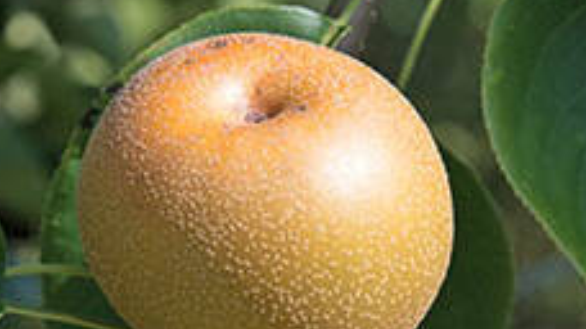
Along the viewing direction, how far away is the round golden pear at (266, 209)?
53.0 cm
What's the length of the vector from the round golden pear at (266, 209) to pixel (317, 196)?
1.0 cm
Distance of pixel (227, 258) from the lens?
53.0 cm
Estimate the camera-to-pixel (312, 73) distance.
54.9 cm
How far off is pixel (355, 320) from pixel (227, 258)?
2.8 cm
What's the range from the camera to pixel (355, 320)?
53.9 cm
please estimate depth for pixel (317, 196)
53.2 cm
